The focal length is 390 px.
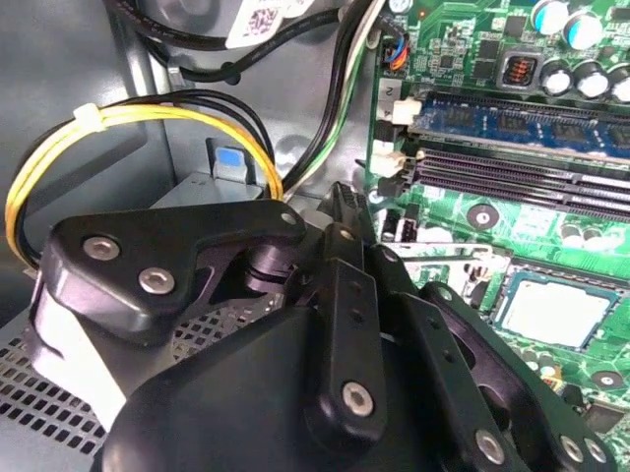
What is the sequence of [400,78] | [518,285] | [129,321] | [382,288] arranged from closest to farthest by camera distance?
[129,321]
[382,288]
[400,78]
[518,285]

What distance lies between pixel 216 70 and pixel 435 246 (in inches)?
4.88

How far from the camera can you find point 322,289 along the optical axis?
9.4 cm

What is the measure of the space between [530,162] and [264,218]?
0.097 metres

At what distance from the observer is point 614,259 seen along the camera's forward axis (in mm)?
147

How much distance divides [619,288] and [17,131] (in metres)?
0.228

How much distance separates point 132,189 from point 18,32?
8.0 cm

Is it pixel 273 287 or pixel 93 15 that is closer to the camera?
pixel 273 287

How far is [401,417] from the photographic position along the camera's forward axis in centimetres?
7.3

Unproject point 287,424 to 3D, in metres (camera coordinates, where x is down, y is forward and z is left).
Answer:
(0.030, 0.061, 0.004)

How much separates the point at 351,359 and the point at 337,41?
4.38 inches

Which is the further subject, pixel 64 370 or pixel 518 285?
pixel 518 285

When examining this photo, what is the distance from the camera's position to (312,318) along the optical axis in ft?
0.281

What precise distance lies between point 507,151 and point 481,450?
0.109 meters

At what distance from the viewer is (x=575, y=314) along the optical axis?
6.29 inches

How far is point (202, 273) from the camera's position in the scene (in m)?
0.095

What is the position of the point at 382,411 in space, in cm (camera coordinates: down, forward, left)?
(2.9, 6.3, -1.1)

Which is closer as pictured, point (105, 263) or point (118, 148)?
point (105, 263)

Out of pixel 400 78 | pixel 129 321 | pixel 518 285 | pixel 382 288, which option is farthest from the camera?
pixel 518 285

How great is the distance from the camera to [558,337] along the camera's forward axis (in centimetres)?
16.9

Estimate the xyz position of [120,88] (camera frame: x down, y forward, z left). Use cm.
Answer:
(-6.4, 16.9, 8.5)

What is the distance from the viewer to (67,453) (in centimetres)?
9.7

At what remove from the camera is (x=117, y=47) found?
0.533ft
